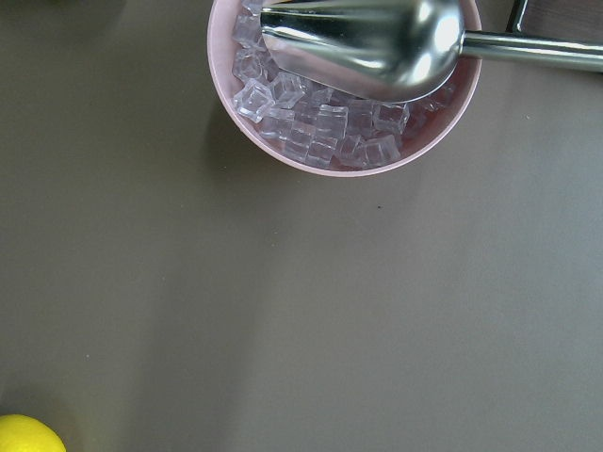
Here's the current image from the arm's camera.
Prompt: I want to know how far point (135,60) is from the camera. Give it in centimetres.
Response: 40.8 cm

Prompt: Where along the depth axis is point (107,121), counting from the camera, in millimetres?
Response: 403 mm

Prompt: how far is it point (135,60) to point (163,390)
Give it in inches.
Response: 11.9 in

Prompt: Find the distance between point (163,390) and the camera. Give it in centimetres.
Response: 38.4 cm

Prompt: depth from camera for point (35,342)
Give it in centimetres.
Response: 38.6 cm

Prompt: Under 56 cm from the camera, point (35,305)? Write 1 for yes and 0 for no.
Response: 1

